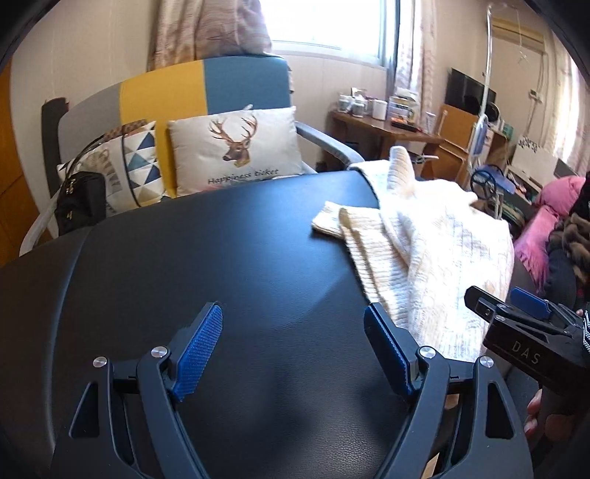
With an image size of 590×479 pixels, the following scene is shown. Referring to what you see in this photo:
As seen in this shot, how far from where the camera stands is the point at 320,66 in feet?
3.33

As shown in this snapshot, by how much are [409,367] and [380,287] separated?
0.602ft

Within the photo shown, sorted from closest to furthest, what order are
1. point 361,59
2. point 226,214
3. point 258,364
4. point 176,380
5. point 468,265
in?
point 176,380 < point 258,364 < point 468,265 < point 226,214 < point 361,59

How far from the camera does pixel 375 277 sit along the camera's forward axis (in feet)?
0.82

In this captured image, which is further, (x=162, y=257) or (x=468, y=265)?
(x=162, y=257)

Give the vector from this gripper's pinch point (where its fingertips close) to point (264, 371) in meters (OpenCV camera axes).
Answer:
(-0.022, 0.074, 0.052)

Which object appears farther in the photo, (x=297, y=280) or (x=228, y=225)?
(x=228, y=225)

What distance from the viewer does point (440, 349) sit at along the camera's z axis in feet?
0.55

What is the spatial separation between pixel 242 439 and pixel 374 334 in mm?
141

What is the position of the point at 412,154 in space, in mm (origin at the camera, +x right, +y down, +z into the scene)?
(721, -558, 1119)

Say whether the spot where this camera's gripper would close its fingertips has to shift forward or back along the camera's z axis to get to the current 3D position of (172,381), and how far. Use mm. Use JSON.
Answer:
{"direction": "back", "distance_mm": 67}

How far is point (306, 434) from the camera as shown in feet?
0.45

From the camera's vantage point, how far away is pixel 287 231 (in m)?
0.33

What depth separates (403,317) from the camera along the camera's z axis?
0.674ft

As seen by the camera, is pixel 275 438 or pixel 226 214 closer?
pixel 275 438

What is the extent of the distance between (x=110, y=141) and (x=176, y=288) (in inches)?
31.26

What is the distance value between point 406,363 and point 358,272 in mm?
198

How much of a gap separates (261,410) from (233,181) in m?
0.78

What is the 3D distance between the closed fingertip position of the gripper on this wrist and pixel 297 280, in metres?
0.13

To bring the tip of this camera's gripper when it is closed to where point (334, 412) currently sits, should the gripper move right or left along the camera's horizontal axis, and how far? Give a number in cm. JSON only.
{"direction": "right", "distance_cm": 3.7}

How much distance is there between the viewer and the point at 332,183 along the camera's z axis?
0.46 m

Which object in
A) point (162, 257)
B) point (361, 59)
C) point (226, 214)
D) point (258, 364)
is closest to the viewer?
point (258, 364)

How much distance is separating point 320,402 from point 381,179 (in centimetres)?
45.7

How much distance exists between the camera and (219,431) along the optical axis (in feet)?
0.45

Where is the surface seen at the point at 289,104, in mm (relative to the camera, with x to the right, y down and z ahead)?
(-2, -641, 860)

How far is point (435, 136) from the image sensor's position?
100.6cm

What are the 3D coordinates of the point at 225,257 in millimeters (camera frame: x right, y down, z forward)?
(-84, 10, 291)
